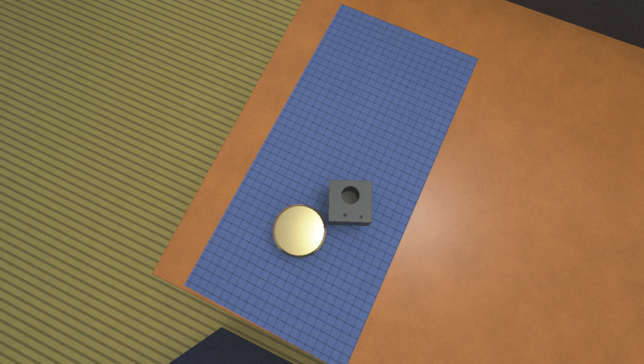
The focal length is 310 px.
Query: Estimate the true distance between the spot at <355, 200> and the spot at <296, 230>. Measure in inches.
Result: 4
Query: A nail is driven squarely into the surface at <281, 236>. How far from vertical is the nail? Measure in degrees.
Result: 0
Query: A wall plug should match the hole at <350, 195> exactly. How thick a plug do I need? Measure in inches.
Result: 1
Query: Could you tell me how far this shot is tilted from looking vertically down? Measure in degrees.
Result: 13
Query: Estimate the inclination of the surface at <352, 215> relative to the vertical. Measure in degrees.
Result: 90
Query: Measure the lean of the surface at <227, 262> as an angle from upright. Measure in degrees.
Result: 90
